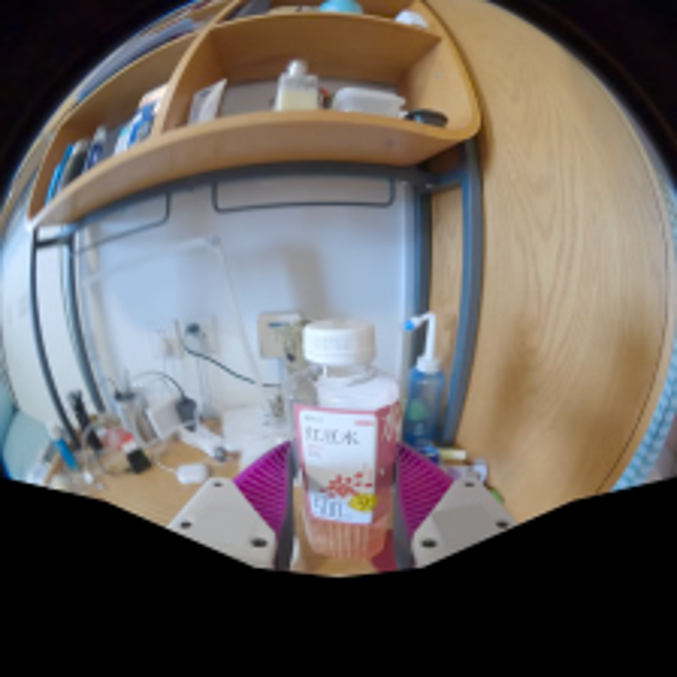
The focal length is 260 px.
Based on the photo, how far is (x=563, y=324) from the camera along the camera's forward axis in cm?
20.8

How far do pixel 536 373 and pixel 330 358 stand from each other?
0.285 m

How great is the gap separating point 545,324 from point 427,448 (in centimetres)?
28.2

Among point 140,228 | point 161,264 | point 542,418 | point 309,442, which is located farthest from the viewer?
point 161,264

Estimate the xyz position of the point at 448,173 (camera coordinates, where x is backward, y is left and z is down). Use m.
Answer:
(-0.334, -0.174, -0.260)

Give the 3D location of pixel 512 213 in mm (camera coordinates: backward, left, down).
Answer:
(-258, -224, -161)

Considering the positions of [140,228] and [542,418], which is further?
[140,228]

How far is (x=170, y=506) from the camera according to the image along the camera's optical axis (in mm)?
292

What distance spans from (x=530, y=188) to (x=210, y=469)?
64.9 cm

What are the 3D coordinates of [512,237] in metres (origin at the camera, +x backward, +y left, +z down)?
(-0.270, -0.225, -0.130)

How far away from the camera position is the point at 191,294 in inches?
18.84

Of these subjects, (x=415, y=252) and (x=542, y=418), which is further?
(x=415, y=252)

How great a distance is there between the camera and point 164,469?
0.368 meters

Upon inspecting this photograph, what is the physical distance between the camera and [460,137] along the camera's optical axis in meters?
0.229

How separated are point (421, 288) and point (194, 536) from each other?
52.7 centimetres

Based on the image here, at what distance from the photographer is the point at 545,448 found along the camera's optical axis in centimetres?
22.6

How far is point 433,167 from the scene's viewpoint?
1.193 feet

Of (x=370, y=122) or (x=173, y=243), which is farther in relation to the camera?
(x=173, y=243)

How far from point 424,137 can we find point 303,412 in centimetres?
32.5

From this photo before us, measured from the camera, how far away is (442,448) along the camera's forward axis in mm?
427

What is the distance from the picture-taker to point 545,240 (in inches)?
8.46

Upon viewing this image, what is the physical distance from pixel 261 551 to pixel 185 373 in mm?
568

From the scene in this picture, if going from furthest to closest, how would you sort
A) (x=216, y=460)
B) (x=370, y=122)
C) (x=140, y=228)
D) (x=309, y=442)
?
(x=216, y=460)
(x=140, y=228)
(x=370, y=122)
(x=309, y=442)
